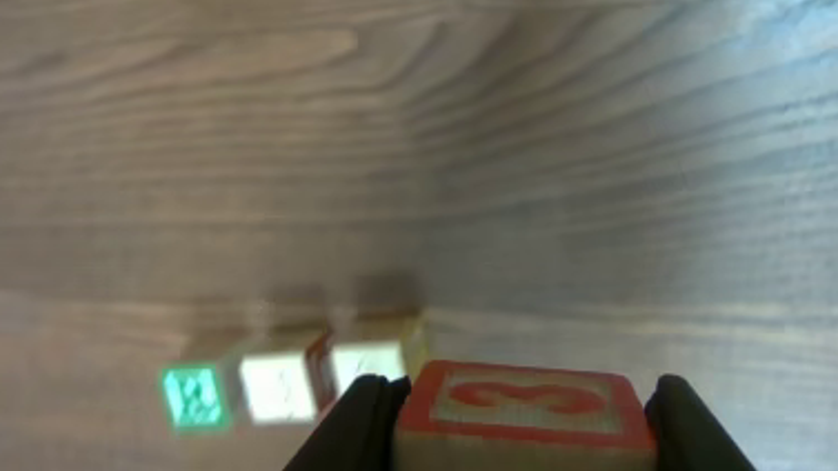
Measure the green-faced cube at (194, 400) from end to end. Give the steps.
Physical span ≈ 3.1 cm
Endpoints: (186, 364), (201, 429)
Span in pixels = √((201 − 186)² + (429 − 364)²) = 67 px
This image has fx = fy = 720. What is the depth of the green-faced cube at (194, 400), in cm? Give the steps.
Depth = focal length × physical span ÷ span in pixels = 720 × 3.1 ÷ 67 = 33.3 cm
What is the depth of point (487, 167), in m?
0.299
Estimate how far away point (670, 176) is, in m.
0.284
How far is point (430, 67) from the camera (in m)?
0.296
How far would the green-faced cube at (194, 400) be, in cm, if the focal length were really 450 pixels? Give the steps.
Depth = focal length × physical span ÷ span in pixels = 450 × 3.1 ÷ 67 = 20.8 cm
